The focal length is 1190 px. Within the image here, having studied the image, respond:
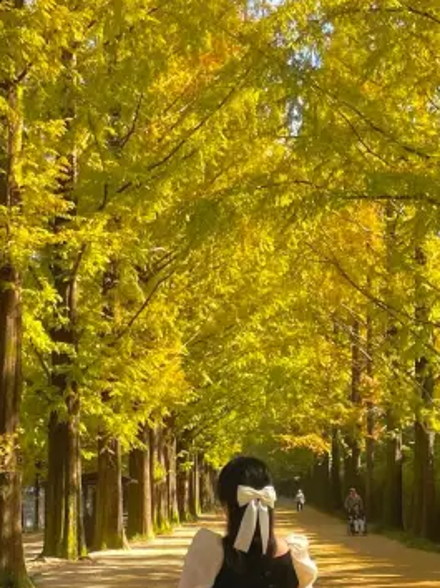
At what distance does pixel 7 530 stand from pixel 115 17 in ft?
21.6

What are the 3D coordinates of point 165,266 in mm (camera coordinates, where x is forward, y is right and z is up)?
(21619, -988, 494)

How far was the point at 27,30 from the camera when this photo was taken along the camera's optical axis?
1005cm

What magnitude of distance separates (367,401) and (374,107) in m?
22.4

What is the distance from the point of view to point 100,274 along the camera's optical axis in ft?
71.5

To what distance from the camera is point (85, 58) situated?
1500 centimetres

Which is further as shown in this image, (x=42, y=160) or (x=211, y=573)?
(x=42, y=160)

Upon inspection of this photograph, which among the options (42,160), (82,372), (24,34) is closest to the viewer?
(24,34)

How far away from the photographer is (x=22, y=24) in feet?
34.2

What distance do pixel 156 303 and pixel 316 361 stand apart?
16.5 metres

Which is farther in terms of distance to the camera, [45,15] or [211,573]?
[45,15]

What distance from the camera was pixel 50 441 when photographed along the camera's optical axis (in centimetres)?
2122

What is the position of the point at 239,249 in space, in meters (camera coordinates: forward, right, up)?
(21.21, 0.36, 0.78)

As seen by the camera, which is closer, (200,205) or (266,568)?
(266,568)

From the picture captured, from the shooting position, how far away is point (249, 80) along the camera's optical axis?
12.1m

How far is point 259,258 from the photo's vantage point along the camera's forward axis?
78.4 feet

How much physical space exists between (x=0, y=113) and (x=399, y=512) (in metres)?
24.9

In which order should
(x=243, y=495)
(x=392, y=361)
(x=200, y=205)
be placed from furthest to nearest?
(x=392, y=361), (x=200, y=205), (x=243, y=495)

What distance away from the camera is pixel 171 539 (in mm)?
33914

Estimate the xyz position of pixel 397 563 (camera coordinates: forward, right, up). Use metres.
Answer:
(21.02, 3.14, -4.77)

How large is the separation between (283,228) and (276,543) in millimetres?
8689

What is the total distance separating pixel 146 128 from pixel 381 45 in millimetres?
8814

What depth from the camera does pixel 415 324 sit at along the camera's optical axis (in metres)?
22.6
